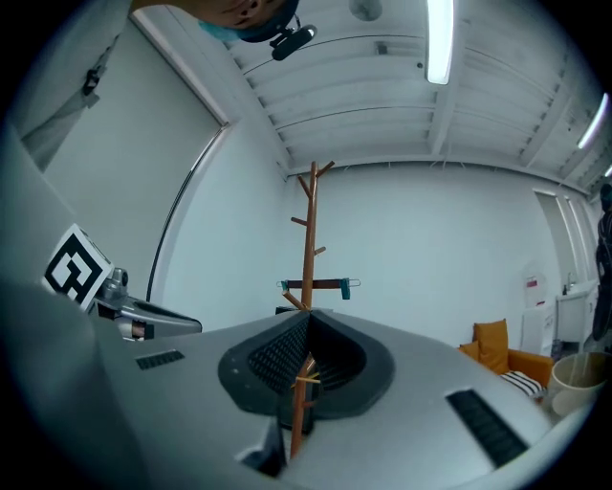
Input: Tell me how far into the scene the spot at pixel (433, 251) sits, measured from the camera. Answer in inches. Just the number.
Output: 44.9
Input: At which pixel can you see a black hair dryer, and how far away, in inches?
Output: Not in view
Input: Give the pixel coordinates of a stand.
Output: (309, 230)
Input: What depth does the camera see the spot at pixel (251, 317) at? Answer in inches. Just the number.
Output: 47.0
